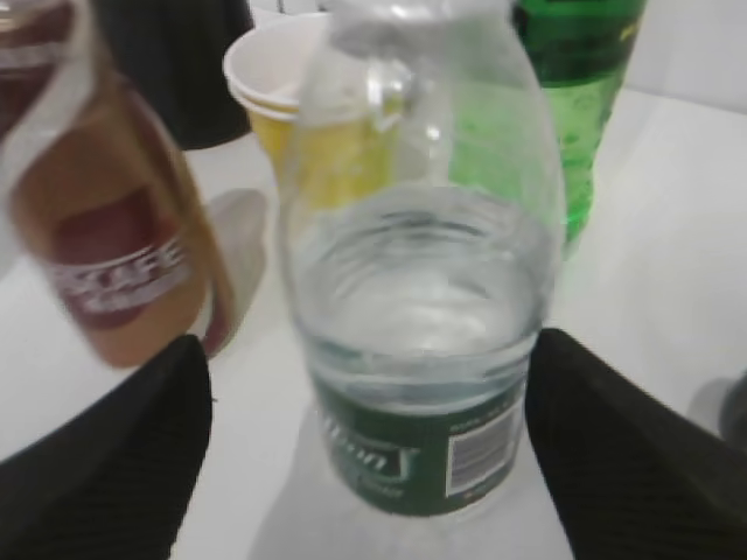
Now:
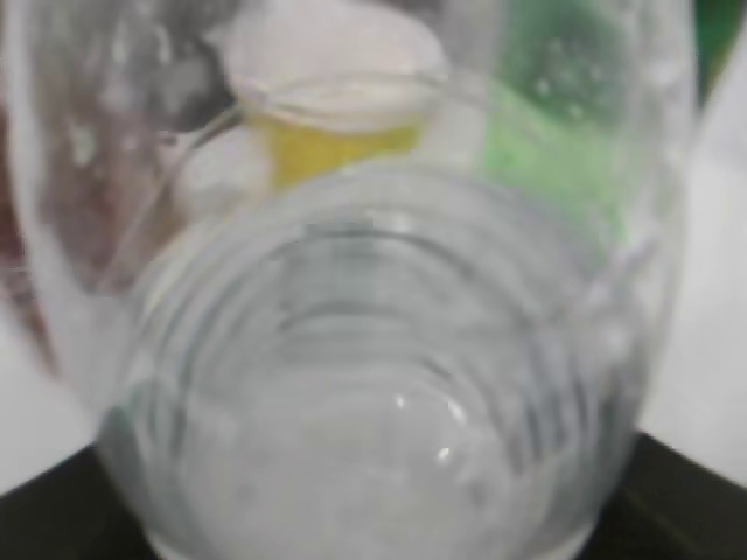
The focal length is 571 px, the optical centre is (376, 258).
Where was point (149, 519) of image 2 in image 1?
on the gripper
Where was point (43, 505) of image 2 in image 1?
on the gripper
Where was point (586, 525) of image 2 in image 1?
on the gripper
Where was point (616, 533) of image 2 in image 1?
on the gripper
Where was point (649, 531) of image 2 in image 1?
on the gripper
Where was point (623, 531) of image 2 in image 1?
on the gripper
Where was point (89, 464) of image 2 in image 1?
on the gripper
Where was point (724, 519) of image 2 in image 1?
on the gripper
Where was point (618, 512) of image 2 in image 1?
on the gripper
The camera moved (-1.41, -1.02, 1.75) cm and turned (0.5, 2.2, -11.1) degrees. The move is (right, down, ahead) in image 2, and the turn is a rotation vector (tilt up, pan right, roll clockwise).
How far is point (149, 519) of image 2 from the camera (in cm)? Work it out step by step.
Same point in image 1: it moves with the camera, so can't triangulate
Depth by eye ≈ 7.5 cm
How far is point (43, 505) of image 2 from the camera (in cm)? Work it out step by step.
Same point in image 1: it moves with the camera, so can't triangulate
Depth by eye ≈ 6.5 cm
